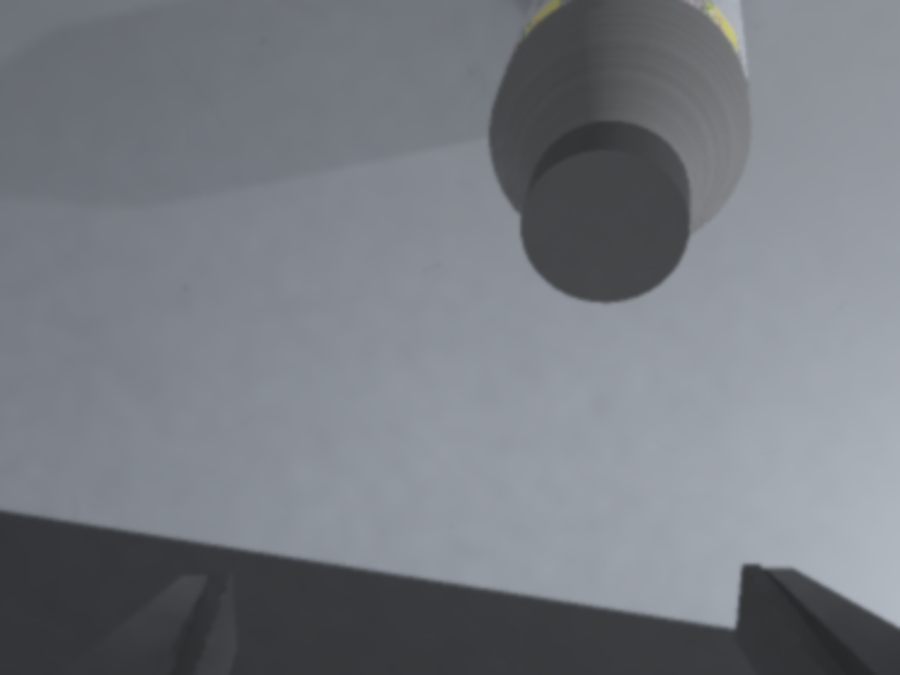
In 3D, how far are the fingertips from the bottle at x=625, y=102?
4.3 in
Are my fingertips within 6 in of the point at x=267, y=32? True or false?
false
